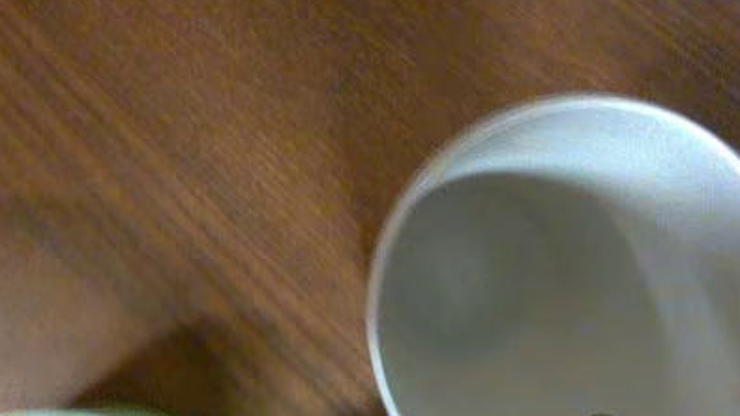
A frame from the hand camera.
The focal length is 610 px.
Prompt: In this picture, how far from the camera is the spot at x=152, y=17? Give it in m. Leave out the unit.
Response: 0.188

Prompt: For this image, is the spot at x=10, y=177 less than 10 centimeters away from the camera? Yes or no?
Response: No.

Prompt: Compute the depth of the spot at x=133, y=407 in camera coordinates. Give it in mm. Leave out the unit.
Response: 183

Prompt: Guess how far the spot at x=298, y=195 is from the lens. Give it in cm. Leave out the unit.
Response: 19.1

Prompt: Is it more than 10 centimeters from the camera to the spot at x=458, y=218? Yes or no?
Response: Yes.

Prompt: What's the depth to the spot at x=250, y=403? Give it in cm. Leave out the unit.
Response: 18.7

